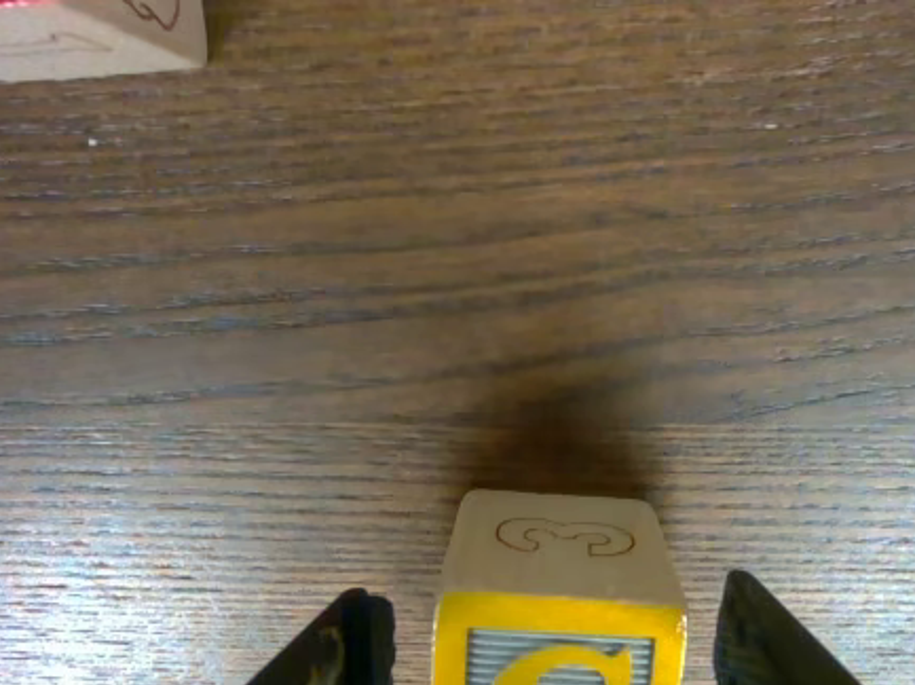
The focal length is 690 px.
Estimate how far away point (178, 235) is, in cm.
10.1
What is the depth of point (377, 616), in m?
0.084
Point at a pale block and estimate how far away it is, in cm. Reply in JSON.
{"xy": [558, 620], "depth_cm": 8.0}
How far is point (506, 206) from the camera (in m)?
0.098
